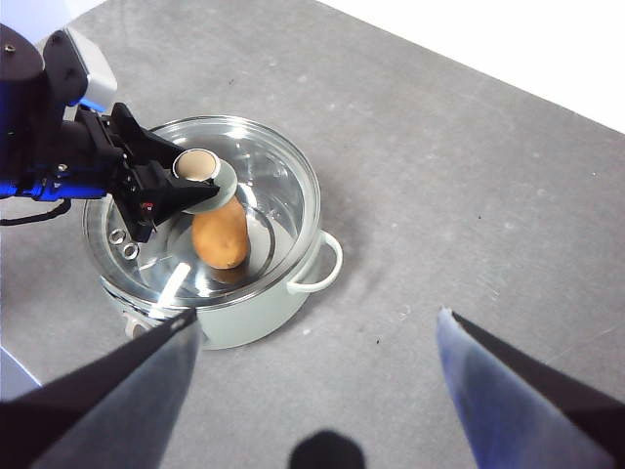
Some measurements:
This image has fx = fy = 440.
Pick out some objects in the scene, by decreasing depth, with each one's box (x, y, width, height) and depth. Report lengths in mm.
orange potato: [191, 196, 58, 73]; 474 mm
white cooking pot: [84, 116, 259, 233]; 435 mm

